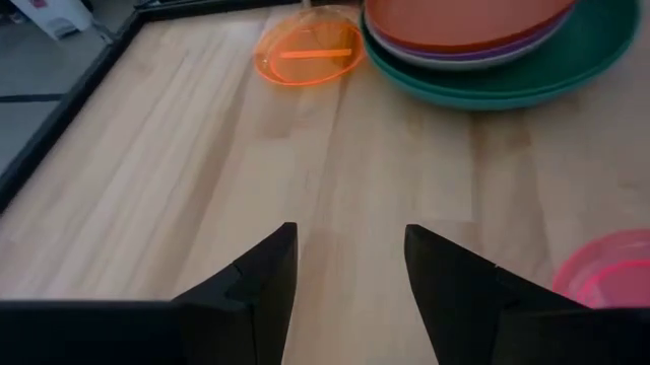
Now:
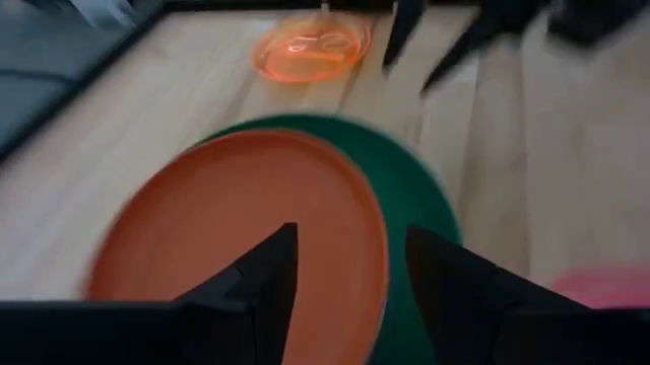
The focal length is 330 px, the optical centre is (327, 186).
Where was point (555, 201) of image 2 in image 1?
[561, 184]
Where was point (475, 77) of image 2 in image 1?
hidden
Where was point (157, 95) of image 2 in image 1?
[149, 114]
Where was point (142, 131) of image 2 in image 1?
[140, 153]
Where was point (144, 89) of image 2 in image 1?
[133, 109]
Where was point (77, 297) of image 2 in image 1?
hidden
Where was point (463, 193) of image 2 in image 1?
[473, 185]
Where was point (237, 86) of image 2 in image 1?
[230, 97]
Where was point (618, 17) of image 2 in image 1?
moved
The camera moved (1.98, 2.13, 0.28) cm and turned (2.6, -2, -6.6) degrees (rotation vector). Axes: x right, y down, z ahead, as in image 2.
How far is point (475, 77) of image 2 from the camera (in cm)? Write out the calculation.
In image 1: hidden, so can't triangulate
Depth by eye: about 34.3 cm
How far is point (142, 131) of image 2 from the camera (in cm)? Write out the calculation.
In image 1: (140, 153)
Lens distortion: small
Corrected for the turn = (140, 153) rotated by (-2.6, 2, 6.6) degrees = (160, 148)
Shift in x = 160 - 142 = 18 px
Pixels from centre = 160 - 327 = -167 px
Depth = (focal length * move right - pixels from centre * move ahead) / shift = (330 * 1.98 - (-167) * 0.28) / 18 = (653.4 - (-46.76)) / 18 = 700.16 / 18 = 38.9 cm
